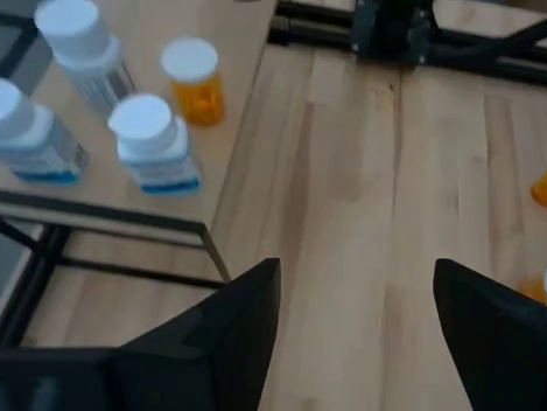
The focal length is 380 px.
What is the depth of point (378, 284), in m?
0.464
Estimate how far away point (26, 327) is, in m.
0.397
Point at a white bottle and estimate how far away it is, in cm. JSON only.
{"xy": [19, 132], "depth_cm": 25.9}
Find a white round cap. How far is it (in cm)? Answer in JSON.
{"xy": [190, 54], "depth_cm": 30.5}
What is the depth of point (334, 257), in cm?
47.1
